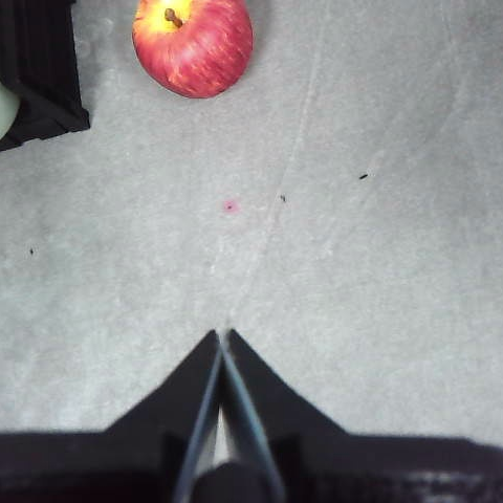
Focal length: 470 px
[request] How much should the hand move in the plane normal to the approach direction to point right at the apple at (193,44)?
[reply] Left: 1.7 centimeters, then up: 8.4 centimeters.
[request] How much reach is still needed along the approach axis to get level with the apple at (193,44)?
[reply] Around 18.4 centimeters.
